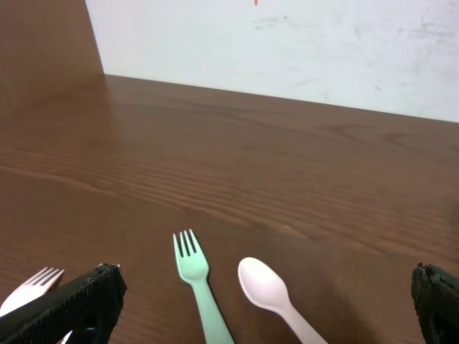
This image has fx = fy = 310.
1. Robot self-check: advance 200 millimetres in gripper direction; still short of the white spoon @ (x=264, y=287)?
no
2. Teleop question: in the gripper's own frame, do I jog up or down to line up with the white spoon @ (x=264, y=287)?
down
